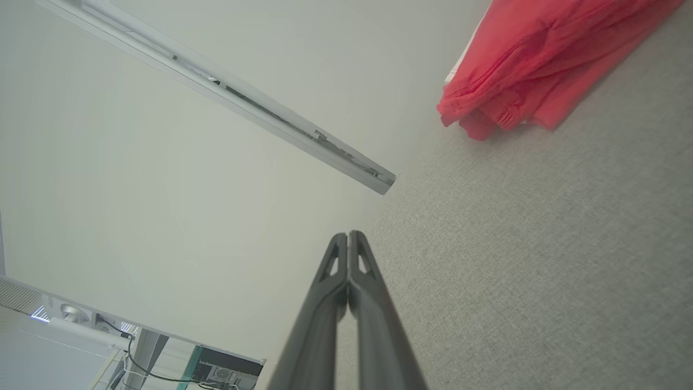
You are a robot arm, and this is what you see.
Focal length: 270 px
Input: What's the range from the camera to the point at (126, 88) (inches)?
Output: 25.1
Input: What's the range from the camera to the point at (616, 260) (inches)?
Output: 5.2
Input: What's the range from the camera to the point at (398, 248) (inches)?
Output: 12.5
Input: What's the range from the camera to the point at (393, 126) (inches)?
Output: 27.6
